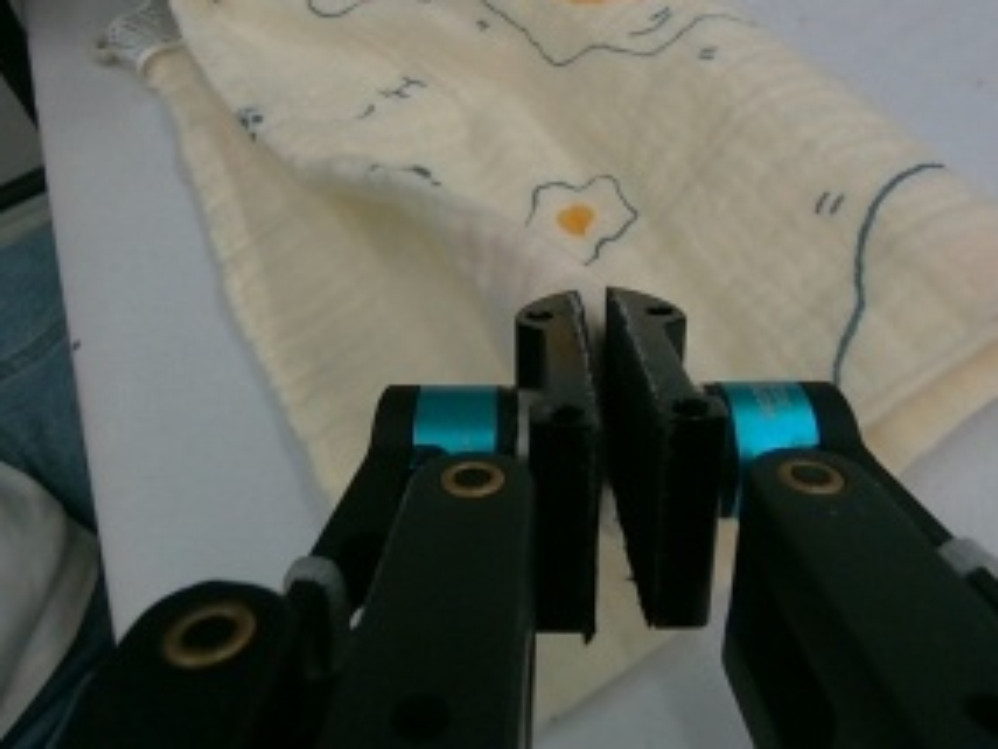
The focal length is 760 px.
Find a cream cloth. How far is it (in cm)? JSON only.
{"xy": [495, 127], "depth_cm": 20.6}
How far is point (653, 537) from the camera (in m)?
0.081
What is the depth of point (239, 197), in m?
0.223
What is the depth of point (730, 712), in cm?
12.0
